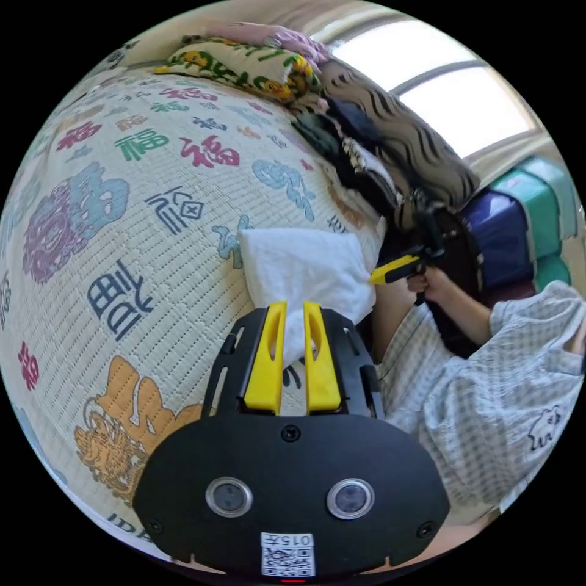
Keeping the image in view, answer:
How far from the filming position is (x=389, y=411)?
0.317 m

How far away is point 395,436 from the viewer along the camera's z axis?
0.041 m

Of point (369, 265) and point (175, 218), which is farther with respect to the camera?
point (369, 265)

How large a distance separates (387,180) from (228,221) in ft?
1.914

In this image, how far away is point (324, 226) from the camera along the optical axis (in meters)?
0.401

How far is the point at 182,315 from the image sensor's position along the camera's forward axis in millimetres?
169

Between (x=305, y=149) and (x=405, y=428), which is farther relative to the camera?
(x=305, y=149)

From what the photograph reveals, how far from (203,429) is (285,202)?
1.268ft

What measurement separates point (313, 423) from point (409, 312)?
1.630 ft

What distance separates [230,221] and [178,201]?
0.089 metres

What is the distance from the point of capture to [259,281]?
21.4 centimetres

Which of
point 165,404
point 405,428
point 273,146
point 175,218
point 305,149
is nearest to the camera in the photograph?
point 165,404

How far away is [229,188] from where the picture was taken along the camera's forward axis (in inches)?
10.05

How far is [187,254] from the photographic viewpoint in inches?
7.42

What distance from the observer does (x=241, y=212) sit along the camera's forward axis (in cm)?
25.9

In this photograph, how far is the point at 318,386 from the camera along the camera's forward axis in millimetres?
67

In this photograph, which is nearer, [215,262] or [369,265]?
[215,262]

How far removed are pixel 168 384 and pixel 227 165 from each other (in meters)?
0.383

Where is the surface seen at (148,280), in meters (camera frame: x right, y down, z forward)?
(-0.170, -0.021, 0.152)

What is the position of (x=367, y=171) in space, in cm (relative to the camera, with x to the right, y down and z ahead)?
(22.4, -40.4, 42.9)

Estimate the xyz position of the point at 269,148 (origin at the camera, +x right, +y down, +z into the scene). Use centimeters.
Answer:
(-7.9, -43.2, 37.4)

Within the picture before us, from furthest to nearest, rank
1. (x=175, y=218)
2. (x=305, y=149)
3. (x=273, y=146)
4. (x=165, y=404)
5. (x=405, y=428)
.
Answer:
(x=305, y=149) > (x=273, y=146) > (x=405, y=428) > (x=175, y=218) > (x=165, y=404)

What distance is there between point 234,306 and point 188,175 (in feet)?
0.794
